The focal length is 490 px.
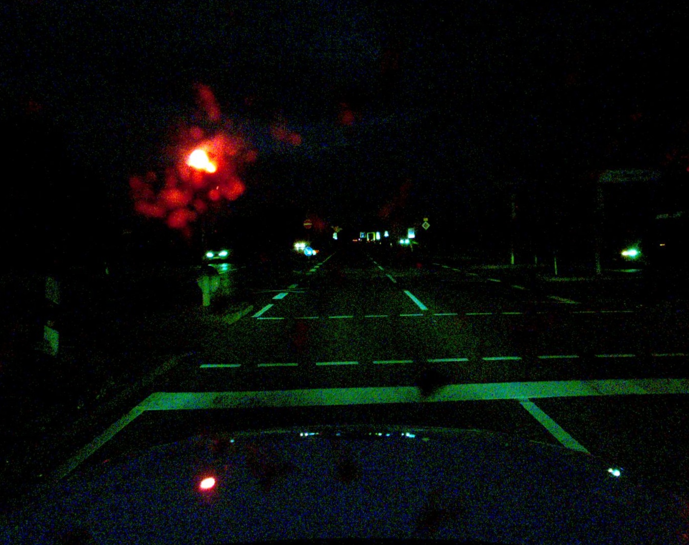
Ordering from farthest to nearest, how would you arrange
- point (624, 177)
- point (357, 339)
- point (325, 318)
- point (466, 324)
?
1. point (624, 177)
2. point (325, 318)
3. point (466, 324)
4. point (357, 339)

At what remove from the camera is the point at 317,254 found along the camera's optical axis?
3926cm

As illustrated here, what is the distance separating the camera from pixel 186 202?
10.8 metres

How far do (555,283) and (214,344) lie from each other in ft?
41.4

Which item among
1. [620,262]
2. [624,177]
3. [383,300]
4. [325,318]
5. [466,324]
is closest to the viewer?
[466,324]

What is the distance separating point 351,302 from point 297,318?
8.39 ft

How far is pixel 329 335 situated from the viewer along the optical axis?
797 cm

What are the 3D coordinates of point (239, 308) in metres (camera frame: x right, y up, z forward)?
(-2.25, -0.75, 10.61)

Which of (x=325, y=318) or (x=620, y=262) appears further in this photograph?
(x=620, y=262)

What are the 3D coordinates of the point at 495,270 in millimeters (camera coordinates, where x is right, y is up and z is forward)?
(6914, 72, 22818)

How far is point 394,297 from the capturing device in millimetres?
13136

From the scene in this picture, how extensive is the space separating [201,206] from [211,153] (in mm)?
1139

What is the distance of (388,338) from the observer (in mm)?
7714

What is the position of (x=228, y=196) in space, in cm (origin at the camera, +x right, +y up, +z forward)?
(-258, 166, 1084)

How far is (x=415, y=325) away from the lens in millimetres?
8720

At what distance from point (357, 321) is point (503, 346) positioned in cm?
318

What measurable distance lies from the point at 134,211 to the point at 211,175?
27.2 metres

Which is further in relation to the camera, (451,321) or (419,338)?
(451,321)

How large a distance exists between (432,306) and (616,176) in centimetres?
1074

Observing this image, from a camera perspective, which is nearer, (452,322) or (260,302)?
(452,322)

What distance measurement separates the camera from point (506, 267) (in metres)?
24.9

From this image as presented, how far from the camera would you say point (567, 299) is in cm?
1217

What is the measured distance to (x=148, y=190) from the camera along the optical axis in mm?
35164
